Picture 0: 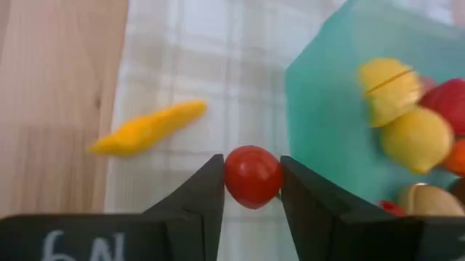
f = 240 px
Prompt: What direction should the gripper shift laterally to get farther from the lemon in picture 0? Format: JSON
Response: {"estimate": "left"}

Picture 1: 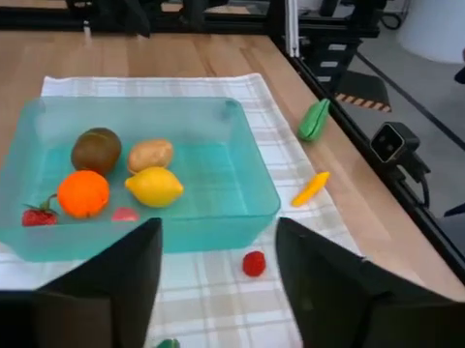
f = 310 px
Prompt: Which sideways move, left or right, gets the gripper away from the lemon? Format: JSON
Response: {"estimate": "right"}

